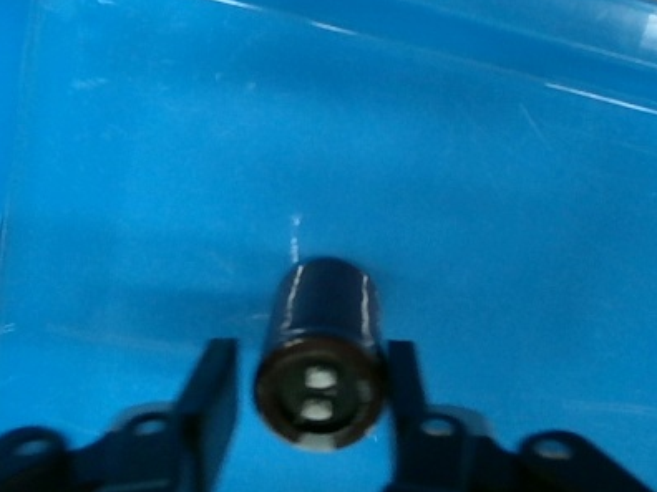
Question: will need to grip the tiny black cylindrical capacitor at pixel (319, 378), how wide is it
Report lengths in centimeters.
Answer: 2.7 cm

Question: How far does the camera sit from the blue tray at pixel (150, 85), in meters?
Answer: 0.165 m

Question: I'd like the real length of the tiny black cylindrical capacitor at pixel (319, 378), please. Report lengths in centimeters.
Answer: 4.8 cm

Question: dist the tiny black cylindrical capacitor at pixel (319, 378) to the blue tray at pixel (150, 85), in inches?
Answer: 3.3 in

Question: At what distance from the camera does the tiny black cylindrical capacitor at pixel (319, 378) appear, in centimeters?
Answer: 14.3 cm

